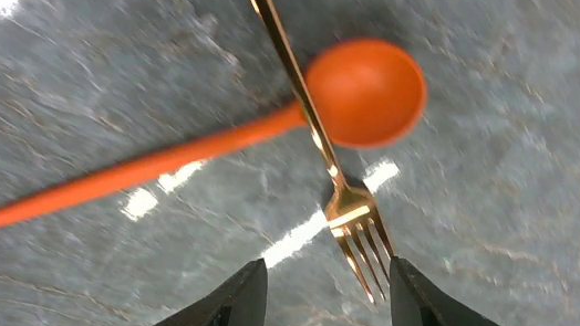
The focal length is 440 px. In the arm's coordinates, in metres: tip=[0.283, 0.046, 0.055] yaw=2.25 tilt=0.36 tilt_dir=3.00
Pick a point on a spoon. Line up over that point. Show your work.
Spoon: at (365, 84)
Going straight down, the gripper lands at: (297, 193)
Gap right in the picture ≈ 0.024 m
Gap up in the picture ≈ 0.051 m
Picture right, in the arm's axes = (cos(yaw), sin(yaw)) = (cos(2.25), sin(2.25)) = (-0.628, 0.778)
Picture up, in the arm's axes = (-sin(yaw), cos(yaw)) = (-0.778, -0.628)
Move = gap right * picture right + gap up * picture up = 0.024 * (-0.628, 0.778) + 0.051 * (-0.778, -0.628) = (-0.055, -0.013) m
Target = tip + move = (0.283, 0.046) + (-0.055, -0.013) = (0.228, 0.033) m
Length of the move = sqrt((-0.055)^2 + (-0.013)^2) = 0.057 m
Already lined up (within 0.02 m)? 0.057 >= 0.02, so no
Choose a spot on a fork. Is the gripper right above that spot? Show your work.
Fork: at (351, 211)
Going straight down, the gripper lands at: (297, 193)
Gap right in the picture ≈ 0.023 m
Gap up in the picture ≈ -0.011 m
Picture right, in the arm's axes = (cos(yaw), sin(yaw)) = (cos(2.25), sin(2.25)) = (-0.628, 0.778)
Picture up, in the arm's axes = (-sin(yaw), cos(yaw)) = (-0.778, -0.628)
Move = gap right * picture right + gap up * picture up = 0.023 * (-0.628, 0.778) + (-0.011) * (-0.778, -0.628) = (-0.006, 0.025) m
Target = tip + move = (0.283, 0.046) + (-0.006, 0.025) = (0.277, 0.071) m
Length of the move = sqrt((-0.006)^2 + 0.025^2) = 0.026 m
Lined up (within 0.02 m)? 0.026 >= 0.02, so no
